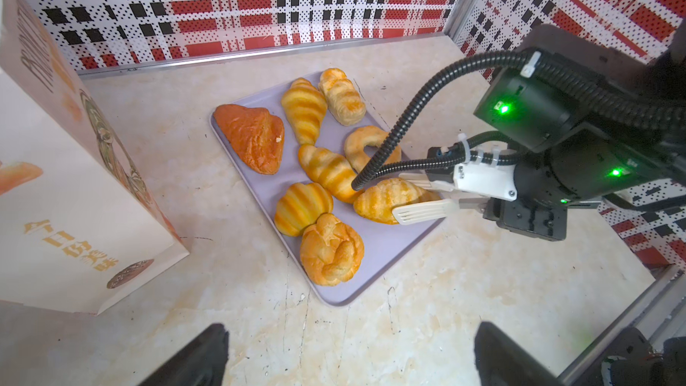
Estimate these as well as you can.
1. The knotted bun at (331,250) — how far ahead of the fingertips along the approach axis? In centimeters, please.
~20.6cm
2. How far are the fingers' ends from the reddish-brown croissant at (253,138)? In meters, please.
~0.361m
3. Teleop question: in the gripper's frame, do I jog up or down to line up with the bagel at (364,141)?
down
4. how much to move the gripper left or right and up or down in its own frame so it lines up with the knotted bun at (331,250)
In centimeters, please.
left 2.3cm and down 12.4cm
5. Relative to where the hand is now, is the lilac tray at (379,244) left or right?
right
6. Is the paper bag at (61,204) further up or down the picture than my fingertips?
up
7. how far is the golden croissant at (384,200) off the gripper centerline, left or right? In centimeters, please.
right 5.2cm
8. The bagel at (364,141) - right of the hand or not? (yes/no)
yes
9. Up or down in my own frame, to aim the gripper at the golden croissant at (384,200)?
down
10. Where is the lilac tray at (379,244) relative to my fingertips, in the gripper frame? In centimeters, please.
right 4.8cm, down 15.9cm and forward 26.2cm
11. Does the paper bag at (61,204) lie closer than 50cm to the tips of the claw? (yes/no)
yes
